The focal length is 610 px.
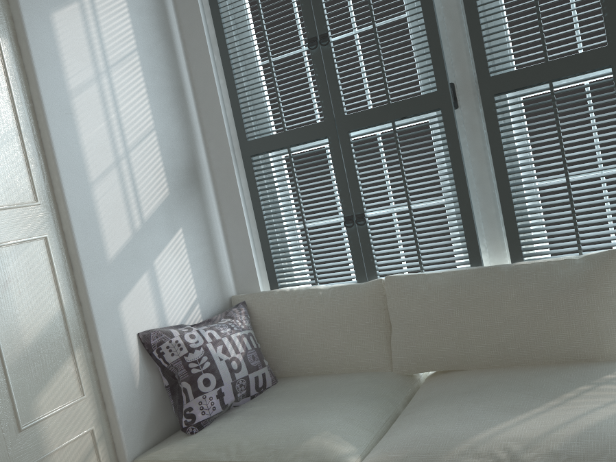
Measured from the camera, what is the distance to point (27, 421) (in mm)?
1677

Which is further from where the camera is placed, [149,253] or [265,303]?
[265,303]

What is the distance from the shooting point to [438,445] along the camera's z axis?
1.55 meters

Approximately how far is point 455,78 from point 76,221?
1.34 m

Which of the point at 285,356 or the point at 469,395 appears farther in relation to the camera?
the point at 285,356

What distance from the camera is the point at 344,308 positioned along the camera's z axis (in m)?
2.25

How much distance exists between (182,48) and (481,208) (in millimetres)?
1367

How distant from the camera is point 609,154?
6.18 ft

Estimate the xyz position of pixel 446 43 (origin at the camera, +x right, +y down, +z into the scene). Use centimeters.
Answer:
(48, -64, 210)

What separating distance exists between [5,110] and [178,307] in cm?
89

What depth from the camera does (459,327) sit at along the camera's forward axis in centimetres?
202

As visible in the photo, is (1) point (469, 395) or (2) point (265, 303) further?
(2) point (265, 303)

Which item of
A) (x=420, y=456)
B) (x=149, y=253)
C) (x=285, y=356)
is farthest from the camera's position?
(x=285, y=356)

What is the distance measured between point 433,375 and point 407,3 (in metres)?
1.28

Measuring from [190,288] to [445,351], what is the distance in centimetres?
97

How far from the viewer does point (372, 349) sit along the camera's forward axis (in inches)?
86.2

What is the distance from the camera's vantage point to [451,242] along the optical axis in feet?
7.03

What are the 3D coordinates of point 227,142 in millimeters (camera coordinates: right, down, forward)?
(-333, -364, 2511)

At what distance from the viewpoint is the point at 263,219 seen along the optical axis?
2.46 metres

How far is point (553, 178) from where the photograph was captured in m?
1.96

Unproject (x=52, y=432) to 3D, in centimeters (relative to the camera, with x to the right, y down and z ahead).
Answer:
(-74, 58, 174)

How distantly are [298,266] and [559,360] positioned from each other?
42.3 inches

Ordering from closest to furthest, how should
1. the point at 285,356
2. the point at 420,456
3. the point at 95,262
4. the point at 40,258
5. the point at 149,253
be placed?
the point at 420,456, the point at 40,258, the point at 95,262, the point at 149,253, the point at 285,356
